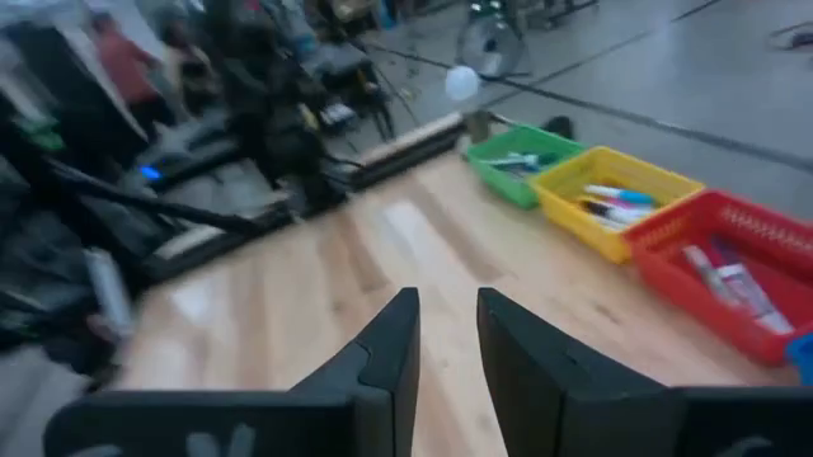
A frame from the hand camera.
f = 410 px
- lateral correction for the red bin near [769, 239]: Right.
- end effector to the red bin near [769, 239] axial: 24 cm.
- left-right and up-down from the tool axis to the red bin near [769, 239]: 31 cm right, 8 cm down.
